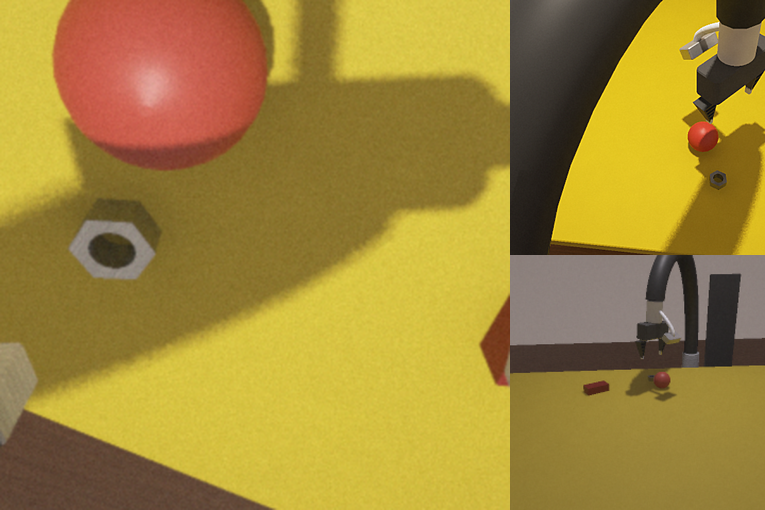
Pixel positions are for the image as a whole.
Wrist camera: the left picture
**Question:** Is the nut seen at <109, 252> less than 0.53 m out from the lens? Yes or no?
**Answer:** Yes

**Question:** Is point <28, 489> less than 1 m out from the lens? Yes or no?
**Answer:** No

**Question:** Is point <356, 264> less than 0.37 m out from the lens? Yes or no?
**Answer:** Yes

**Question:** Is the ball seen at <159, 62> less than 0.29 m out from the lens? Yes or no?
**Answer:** Yes

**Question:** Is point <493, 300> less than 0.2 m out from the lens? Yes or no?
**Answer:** No

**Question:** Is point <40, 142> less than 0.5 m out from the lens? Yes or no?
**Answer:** Yes

